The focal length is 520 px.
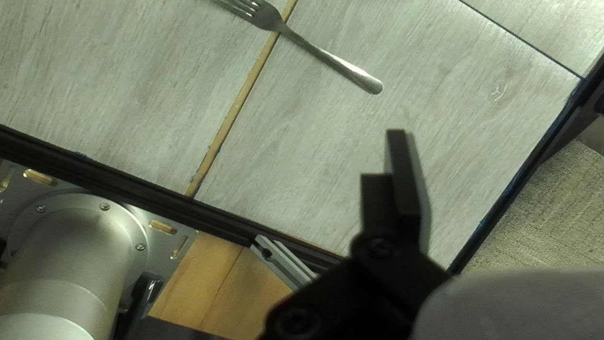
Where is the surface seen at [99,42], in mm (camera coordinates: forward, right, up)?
(460, -172, 110)

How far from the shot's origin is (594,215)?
1544mm

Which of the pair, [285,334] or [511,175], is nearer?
[285,334]

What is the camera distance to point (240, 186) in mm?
536

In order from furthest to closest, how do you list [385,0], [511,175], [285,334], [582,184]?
[582,184] → [511,175] → [385,0] → [285,334]

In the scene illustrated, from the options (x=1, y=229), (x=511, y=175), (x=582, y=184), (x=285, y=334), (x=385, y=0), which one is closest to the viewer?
(x=285, y=334)

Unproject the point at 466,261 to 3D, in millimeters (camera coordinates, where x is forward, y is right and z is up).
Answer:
(615, 198, -110)

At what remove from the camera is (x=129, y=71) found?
1.555ft

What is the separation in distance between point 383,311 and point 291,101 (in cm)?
41.2

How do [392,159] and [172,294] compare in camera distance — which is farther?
[172,294]

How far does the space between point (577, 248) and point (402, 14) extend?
1.42 metres

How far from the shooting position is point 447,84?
51.0 cm

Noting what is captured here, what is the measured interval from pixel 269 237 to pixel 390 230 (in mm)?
454

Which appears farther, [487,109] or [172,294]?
[172,294]

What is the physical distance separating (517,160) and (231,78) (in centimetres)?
32.1

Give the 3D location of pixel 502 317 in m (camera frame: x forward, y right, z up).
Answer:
(0.072, 0.028, -0.021)

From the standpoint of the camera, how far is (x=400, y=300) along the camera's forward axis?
9.3cm

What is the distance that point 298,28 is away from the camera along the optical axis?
1.549 feet

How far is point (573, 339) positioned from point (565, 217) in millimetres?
1666

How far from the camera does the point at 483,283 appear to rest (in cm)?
7.7

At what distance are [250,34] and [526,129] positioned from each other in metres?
0.31

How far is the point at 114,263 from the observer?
1.497 feet

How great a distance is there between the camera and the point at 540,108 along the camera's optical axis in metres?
0.53
